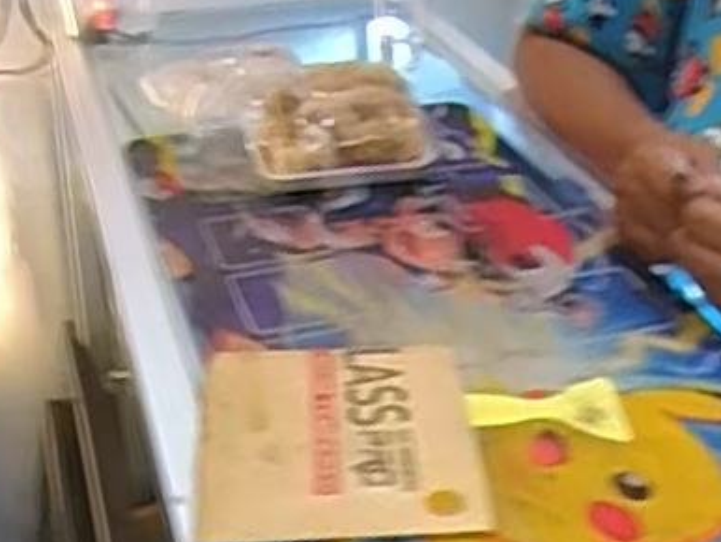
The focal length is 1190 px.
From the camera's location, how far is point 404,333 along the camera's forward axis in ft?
2.309

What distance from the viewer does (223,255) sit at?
788 millimetres

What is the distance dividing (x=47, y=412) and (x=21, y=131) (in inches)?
13.03

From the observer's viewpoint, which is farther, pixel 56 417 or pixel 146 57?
pixel 56 417

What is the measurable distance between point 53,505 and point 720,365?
872 mm

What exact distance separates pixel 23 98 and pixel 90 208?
0.507 feet

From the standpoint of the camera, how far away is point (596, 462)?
610 mm

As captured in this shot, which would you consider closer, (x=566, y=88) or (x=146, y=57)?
(x=566, y=88)

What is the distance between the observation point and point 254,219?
83.0 cm

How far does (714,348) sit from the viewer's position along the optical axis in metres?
0.692

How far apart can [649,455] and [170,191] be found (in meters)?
0.418

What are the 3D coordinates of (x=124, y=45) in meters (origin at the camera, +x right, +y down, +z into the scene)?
(-0.240, -0.228, 1.197)

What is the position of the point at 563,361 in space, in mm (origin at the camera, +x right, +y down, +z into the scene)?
(115, 51, 684)

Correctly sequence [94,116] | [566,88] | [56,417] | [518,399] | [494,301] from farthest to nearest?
[56,417], [94,116], [566,88], [494,301], [518,399]

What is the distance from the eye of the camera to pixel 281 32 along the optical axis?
50.01 inches

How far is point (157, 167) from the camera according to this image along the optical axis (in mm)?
906

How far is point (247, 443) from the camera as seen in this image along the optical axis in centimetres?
62.0

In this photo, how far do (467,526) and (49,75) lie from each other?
77.9 cm

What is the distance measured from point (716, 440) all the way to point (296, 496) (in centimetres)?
21.7

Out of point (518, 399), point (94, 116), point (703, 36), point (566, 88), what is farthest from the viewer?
point (94, 116)

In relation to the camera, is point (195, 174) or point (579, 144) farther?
point (579, 144)

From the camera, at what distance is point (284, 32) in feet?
4.166

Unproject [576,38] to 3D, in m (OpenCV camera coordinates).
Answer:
(0.170, -0.183, 0.933)
